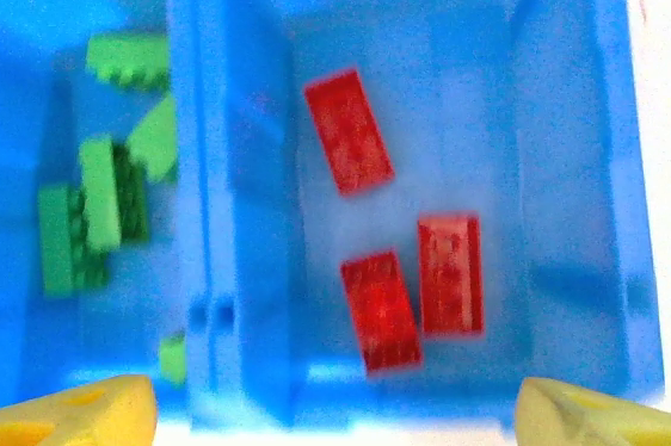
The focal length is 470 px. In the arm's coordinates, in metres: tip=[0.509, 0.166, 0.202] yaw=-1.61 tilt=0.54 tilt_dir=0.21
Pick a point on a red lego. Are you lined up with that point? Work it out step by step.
Red lego: pixel (342, 115)
Spot straight below the gripper: (380, 311)
Offset right in the image ≈ -0.022 m
Offset up in the image ≈ 0.109 m
Image right, in the arm's axes = (cos(yaw), sin(yaw)) = (cos(-1.61), sin(-1.61)) = (-0.039, -0.999)
Image up, in the arm's axes = (-sin(yaw), cos(yaw)) = (0.999, -0.039)
Move = offset right × image right + offset up × image up = -0.022 × (-0.039, -0.999) + 0.109 × (0.999, -0.039) = (0.110, 0.018) m
Goal = tip + move = (0.509, 0.166) + (0.110, 0.018) = (0.619, 0.184) m
Length of the move = √(0.110² + 0.018²) = 0.111 m
Lined up (within 0.02 m)? 0.111 ≥ 0.02, so no
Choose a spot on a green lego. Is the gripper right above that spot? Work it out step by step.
Green lego: pixel (124, 59)
Spot straight below the gripper: (380, 311)
Offset right in the image ≈ -0.146 m
Offset up in the image ≈ 0.143 m
Image right, in the arm's axes = (cos(yaw), sin(yaw)) = (cos(-1.61), sin(-1.61)) = (-0.039, -0.999)
Image up, in the arm's axes = (-sin(yaw), cos(yaw)) = (0.999, -0.039)
Move = offset right × image right + offset up × image up = -0.146 × (-0.039, -0.999) + 0.143 × (0.999, -0.039) = (0.149, 0.140) m
Goal = tip + move = (0.509, 0.166) + (0.149, 0.140) = (0.658, 0.306) m
Length of the move = √(0.149² + 0.140²) = 0.204 m
Lined up (within 0.02 m)? 0.204 ≥ 0.02, so no
